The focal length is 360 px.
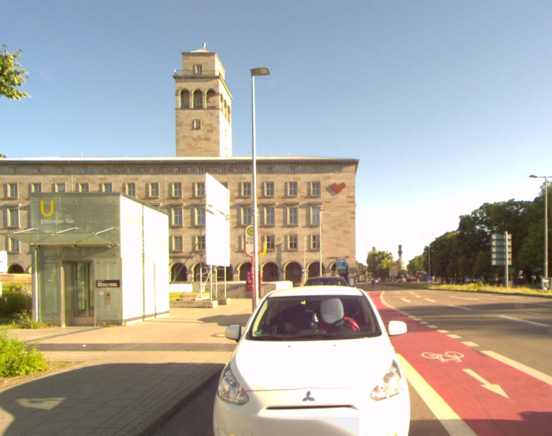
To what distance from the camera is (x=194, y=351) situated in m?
8.00

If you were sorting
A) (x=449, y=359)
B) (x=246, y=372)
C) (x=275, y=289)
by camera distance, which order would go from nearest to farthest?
(x=246, y=372) < (x=449, y=359) < (x=275, y=289)

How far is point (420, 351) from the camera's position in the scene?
7.27 m

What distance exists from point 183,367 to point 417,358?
179 inches

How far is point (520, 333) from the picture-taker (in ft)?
28.0

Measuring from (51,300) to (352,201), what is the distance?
47885mm

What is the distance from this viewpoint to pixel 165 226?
15.6 m

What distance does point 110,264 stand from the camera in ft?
40.4

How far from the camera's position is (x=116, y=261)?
40.4 feet

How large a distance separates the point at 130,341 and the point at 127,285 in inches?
124

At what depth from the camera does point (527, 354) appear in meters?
6.25

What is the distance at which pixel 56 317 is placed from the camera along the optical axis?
12.4 meters

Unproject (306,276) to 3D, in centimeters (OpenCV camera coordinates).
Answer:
(509, 912, 5530)

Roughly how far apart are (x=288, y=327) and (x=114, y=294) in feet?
30.0

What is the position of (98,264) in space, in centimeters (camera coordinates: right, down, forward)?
(-541, 156, 1237)

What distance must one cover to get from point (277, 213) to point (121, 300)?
151 feet

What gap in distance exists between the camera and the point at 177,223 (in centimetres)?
6370

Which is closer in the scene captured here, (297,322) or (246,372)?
(246,372)

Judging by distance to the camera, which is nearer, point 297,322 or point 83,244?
point 297,322

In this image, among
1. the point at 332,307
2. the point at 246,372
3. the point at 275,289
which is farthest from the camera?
the point at 275,289

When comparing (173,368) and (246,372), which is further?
(173,368)

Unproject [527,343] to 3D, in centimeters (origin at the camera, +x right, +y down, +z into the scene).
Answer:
(599, 289, 732)

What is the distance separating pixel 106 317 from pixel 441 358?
10.3 metres
